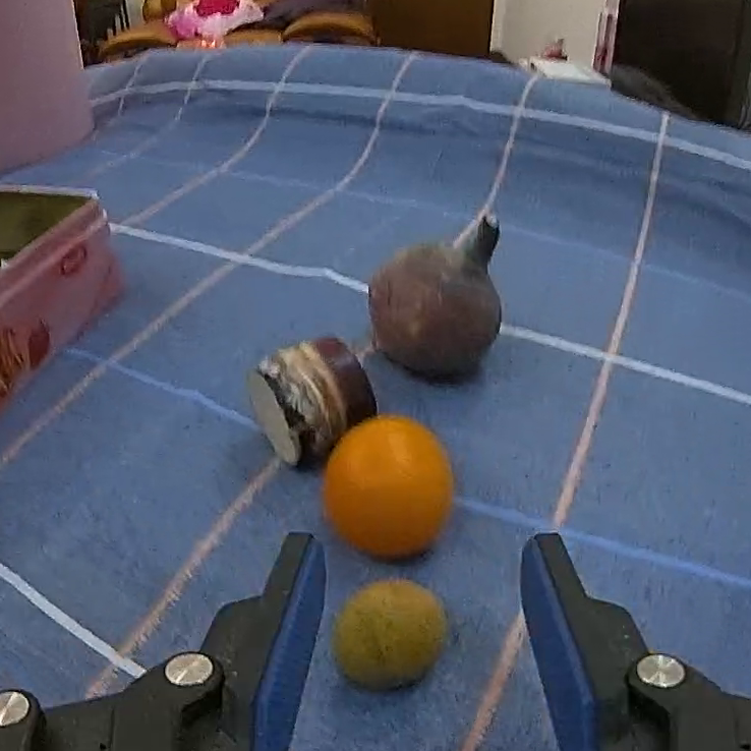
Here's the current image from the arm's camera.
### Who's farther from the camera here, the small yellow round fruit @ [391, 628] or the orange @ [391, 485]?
the orange

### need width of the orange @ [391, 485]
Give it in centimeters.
3.5 centimeters

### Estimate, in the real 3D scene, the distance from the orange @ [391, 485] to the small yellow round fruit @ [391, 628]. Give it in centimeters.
3.8 centimeters

